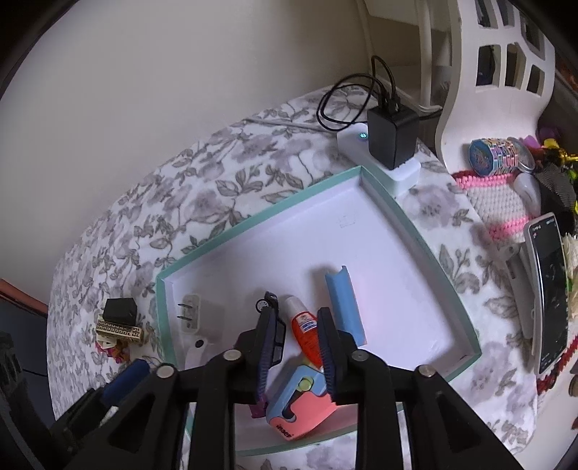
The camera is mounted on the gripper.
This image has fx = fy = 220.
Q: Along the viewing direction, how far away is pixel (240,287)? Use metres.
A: 0.240
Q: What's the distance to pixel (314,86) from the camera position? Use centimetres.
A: 39.5
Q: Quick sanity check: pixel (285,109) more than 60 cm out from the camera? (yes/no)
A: No.
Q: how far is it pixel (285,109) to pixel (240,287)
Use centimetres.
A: 35.2
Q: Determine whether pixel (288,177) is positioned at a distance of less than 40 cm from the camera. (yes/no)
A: Yes.
